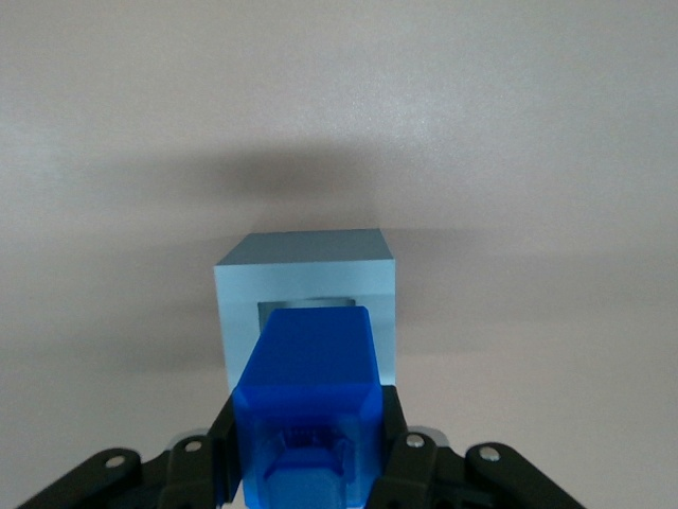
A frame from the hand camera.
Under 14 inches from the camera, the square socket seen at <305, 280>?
Yes
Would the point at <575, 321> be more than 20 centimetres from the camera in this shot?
Yes
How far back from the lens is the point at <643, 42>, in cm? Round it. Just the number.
25
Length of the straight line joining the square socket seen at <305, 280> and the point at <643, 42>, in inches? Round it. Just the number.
10
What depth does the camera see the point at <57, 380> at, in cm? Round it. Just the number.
30
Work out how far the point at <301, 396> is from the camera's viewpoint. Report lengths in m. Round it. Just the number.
0.12
